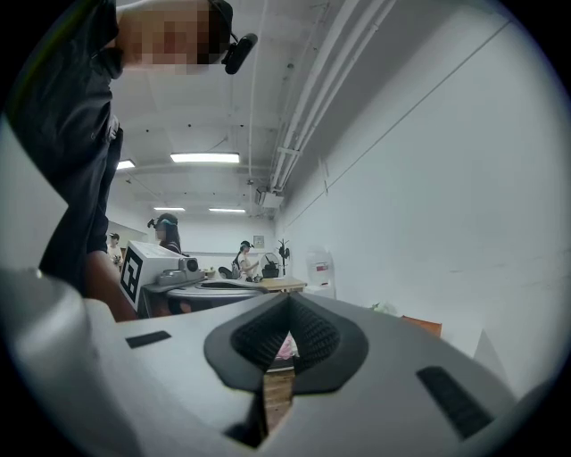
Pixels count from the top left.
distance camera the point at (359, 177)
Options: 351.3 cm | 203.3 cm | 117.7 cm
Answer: 117.7 cm
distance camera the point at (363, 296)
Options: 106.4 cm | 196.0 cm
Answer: 106.4 cm
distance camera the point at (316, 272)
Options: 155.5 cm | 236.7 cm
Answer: 155.5 cm
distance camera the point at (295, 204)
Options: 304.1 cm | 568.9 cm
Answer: 304.1 cm
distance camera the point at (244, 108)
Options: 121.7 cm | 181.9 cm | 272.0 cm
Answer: 181.9 cm
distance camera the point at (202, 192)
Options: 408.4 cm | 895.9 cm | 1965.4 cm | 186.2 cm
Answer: 408.4 cm
